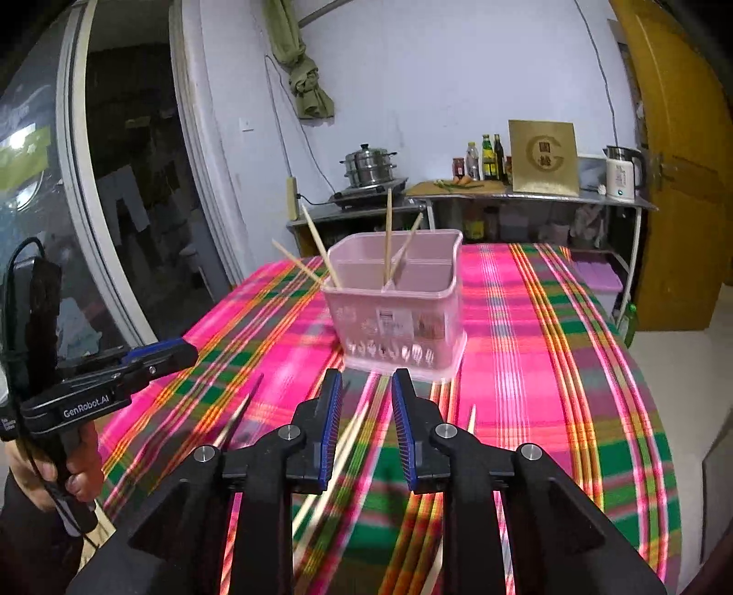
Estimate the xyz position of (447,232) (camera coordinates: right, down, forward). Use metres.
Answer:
(0.093, -0.084, 0.303)

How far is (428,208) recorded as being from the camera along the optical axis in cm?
114.3

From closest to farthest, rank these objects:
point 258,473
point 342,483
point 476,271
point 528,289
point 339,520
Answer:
point 258,473
point 339,520
point 342,483
point 528,289
point 476,271

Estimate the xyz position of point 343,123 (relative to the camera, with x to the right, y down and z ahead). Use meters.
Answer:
(-0.128, -1.128, 1.469)

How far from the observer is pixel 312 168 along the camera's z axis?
153.1cm

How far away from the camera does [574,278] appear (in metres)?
0.404

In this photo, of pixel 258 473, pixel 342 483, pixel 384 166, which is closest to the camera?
pixel 258 473

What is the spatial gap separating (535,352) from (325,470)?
12.27 inches

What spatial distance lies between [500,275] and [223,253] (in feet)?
4.337

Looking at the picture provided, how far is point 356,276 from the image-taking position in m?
0.331

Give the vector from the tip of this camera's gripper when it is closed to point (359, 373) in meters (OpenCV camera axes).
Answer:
(-0.008, 0.044, 0.208)

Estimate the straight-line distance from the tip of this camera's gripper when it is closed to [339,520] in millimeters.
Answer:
152

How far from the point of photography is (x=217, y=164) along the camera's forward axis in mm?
1035

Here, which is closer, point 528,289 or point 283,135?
point 528,289

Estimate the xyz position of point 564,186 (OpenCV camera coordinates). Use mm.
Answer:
(809, -488, 856)

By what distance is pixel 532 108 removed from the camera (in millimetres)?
1015

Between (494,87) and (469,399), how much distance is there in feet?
5.221

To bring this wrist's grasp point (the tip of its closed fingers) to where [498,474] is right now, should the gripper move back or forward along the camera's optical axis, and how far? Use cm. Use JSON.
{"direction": "back", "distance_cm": 6.6}

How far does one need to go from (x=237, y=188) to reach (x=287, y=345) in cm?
103.5

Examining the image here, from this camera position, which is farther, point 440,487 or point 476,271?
point 476,271

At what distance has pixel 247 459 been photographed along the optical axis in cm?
6.9

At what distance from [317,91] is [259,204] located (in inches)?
33.54

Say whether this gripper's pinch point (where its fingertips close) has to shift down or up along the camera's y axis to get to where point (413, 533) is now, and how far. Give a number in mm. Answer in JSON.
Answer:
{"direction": "down", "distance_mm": 138}

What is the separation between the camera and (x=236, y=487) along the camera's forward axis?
0.064 metres

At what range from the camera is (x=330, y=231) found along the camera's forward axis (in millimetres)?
1532

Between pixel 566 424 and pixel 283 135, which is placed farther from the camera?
pixel 283 135

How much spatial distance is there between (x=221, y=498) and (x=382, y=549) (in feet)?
0.565
